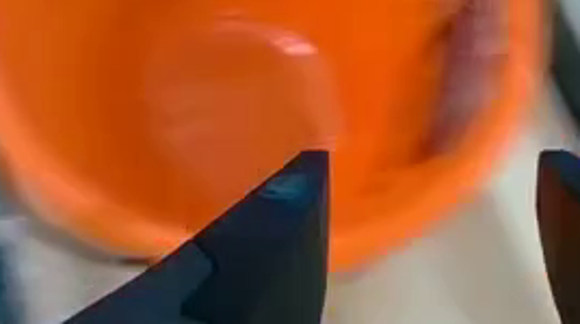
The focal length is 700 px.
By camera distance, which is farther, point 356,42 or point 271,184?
point 356,42

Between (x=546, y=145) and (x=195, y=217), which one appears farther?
(x=546, y=145)

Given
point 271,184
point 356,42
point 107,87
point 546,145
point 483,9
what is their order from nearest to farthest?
1. point 271,184
2. point 483,9
3. point 107,87
4. point 356,42
5. point 546,145

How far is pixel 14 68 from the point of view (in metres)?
0.19

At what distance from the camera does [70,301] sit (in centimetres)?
29.9

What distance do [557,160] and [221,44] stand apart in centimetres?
23.2

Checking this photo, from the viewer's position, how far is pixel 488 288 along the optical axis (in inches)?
12.56

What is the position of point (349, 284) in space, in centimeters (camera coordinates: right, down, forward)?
(2.7, 5.2, 31.2)

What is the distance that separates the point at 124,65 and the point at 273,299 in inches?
8.99

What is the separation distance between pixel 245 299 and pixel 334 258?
4.54 inches

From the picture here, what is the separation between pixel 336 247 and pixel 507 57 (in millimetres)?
81

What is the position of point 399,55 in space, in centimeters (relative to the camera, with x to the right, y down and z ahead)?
(4.5, -4.4, 28.4)

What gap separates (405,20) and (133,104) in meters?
0.12

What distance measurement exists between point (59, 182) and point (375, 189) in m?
0.12

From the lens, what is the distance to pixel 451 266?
12.56 inches

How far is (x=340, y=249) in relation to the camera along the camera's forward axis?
18.0cm

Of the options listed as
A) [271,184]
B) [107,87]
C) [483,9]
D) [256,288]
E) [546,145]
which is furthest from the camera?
[546,145]

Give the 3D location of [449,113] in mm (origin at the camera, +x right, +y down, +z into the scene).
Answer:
(54, -16, 236)

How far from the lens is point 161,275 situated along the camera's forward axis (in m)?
0.07

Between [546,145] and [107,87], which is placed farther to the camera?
[546,145]

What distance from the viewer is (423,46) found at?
0.27m

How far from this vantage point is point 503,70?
0.21m

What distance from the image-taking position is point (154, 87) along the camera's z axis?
0.989 ft
